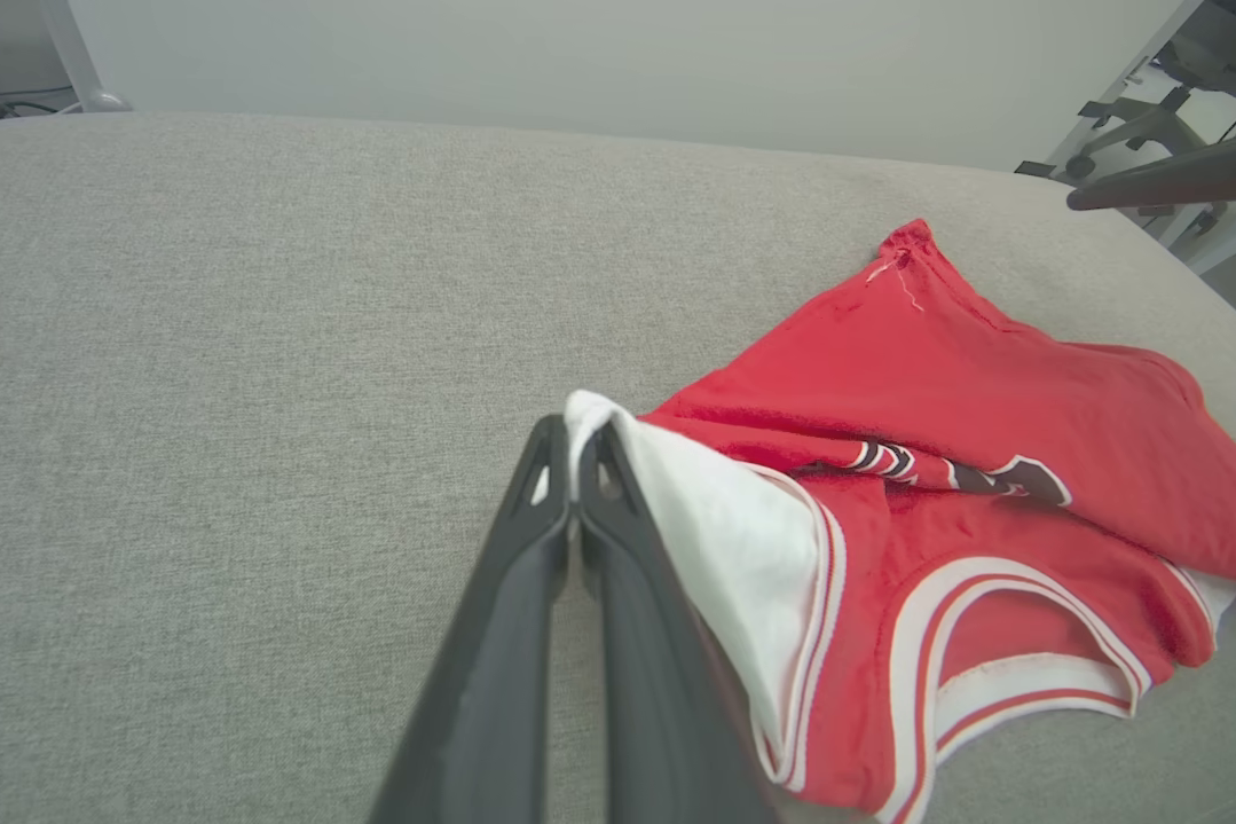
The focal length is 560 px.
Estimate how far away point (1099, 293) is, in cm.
39.9
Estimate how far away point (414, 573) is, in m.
0.195
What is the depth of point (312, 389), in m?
0.227
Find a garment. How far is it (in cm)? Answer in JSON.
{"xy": [943, 594], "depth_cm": 21.6}
